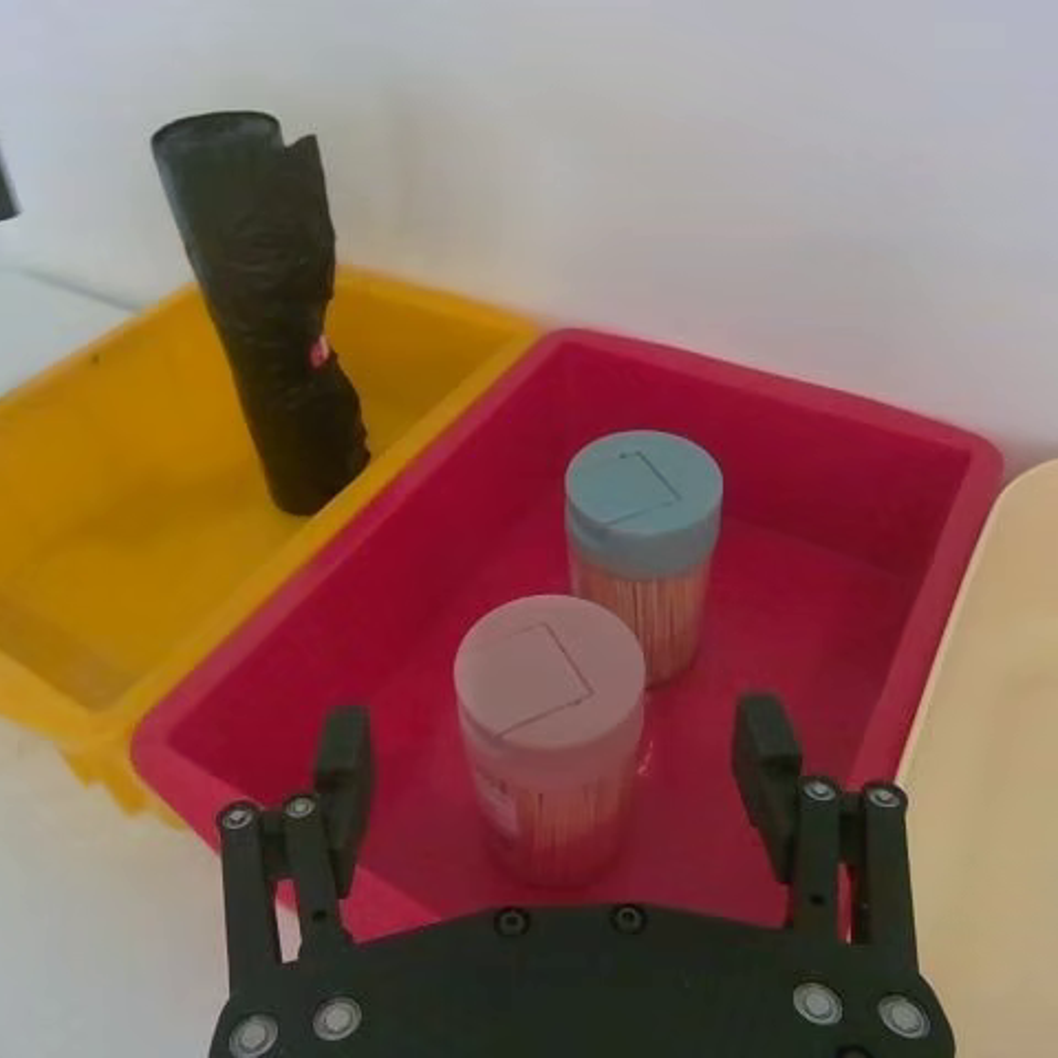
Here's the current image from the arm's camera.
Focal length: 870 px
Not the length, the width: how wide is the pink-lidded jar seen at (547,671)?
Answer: Around 0.046 metres.
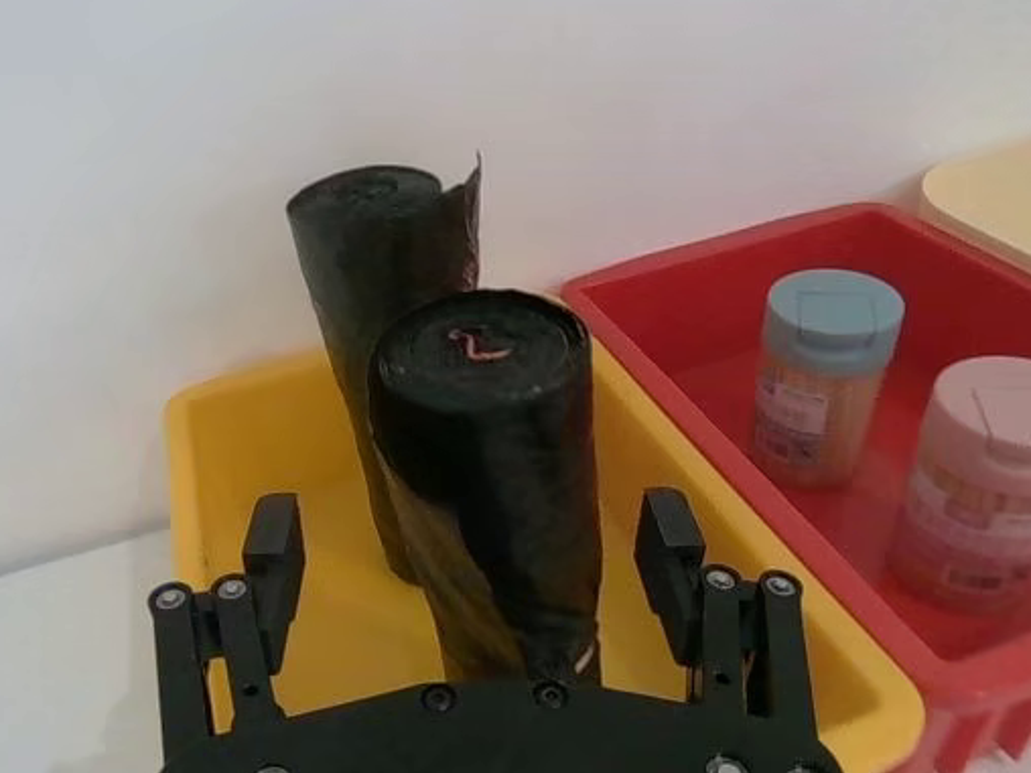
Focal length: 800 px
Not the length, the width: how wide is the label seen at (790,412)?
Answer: Around 0.029 metres.
